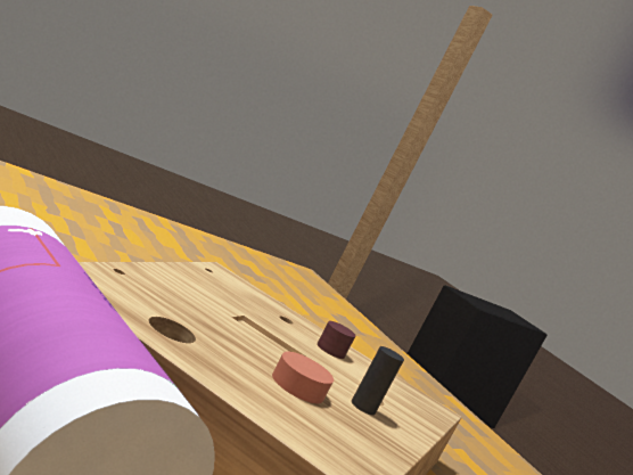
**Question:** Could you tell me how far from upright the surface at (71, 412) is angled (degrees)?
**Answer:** Approximately 50 degrees

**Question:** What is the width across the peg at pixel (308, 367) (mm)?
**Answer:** Approximately 29 mm

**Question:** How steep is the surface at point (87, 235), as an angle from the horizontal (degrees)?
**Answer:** Approximately 0 degrees

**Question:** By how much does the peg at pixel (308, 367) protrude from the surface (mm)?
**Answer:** Approximately 11 mm

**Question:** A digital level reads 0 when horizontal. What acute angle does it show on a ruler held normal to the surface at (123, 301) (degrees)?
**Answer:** Approximately 90 degrees

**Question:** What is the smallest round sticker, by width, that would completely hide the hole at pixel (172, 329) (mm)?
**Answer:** Approximately 25 mm

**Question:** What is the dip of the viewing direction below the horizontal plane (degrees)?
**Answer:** Approximately 9 degrees

